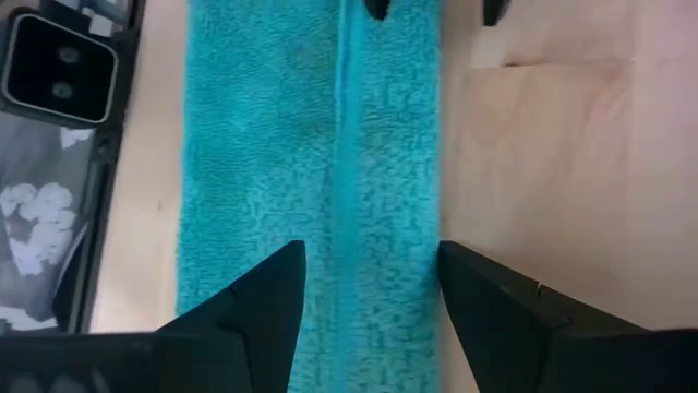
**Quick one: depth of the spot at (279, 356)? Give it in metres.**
0.08 m

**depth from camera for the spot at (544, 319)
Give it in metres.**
0.06 m

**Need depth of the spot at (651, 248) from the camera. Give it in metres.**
0.09 m

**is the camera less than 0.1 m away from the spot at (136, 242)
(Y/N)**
N

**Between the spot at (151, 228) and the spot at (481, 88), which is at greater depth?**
the spot at (151, 228)

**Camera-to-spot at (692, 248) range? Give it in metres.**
0.08 m

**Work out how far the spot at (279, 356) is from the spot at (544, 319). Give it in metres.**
0.05 m

